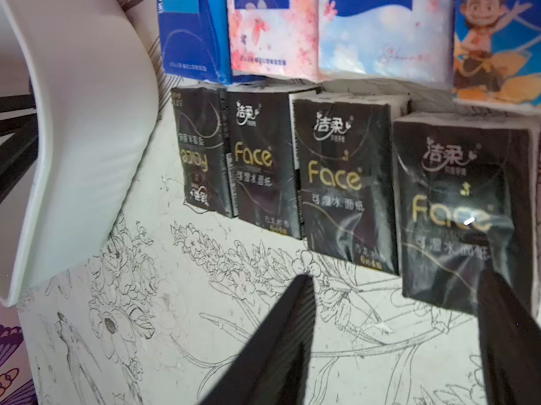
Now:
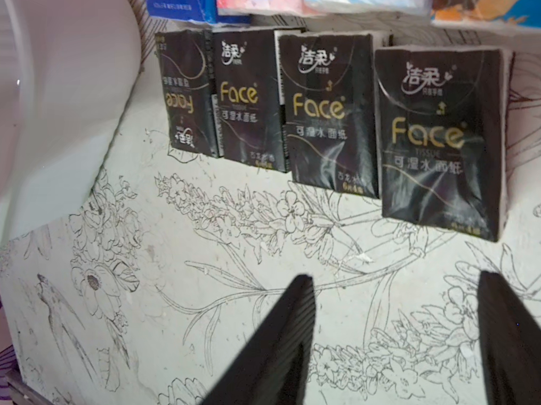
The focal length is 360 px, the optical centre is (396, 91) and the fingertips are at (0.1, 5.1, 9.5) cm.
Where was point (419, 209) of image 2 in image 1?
[443, 292]
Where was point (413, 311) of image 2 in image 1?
[437, 389]
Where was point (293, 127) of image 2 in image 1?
[308, 195]
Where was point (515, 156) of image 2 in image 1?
out of view
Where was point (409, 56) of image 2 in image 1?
[429, 130]
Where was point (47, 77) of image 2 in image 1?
[66, 130]
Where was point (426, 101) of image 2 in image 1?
[449, 180]
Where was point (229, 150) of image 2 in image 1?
[243, 211]
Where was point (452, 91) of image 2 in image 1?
[477, 172]
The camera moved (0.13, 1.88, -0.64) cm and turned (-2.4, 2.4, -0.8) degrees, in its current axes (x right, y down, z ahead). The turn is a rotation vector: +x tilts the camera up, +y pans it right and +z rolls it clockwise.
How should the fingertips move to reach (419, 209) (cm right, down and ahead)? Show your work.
Match in image 1: (443, 292)
Lens distortion: small
With the camera's turn undone = (443, 292) rotated by (2.4, -2.4, 0.8) degrees = (424, 272)
Shift in y = 272 - 209 = 63 px
Pixels from centre = 272 - 91 = 181 px
Depth = (focal length · move down - pixels from centre · move ahead) / shift = (360 · 1.88 - 181 · (-0.64)) / 63 = (676.8 - (-115.84)) / 63 = 792.64 / 63 = 12.6 cm
Right of the camera ≈ 0.8 cm
Down from the camera ≈ 3.9 cm
From the fingertips = (right, down, depth) - fingertips = (0.8, 3.9, 12.6) - (0.1, 5.1, 9.5) = (0.7, -1.2, 3.1) cm
Between the fingers? no
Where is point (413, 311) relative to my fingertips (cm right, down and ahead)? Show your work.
Match in image 1: (437, 389)
Lens distortion: small
With the camera's turn undone = (437, 389) rotated by (2.4, -2.4, 0.8) degrees = (417, 364)
Shift in y = 364 - 311 = 53 px
Pixels from centre = 364 - 91 = 273 px
Depth = (focal length · move down - pixels from centre · move ahead) / shift = (360 · 1.88 - 273 · (-0.64)) / 53 = (676.8 - (-174.72)) / 53 = 851.52 / 53 = 16.1 cm
Right of the camera ≈ 0.8 cm
Down from the camera ≈ 9.2 cm
From the fingertips = (right, down, depth) - fingertips = (0.8, 9.2, 16.1) - (0.1, 5.1, 9.5) = (0.7, 4.1, 6.6) cm
Between the fingers? no
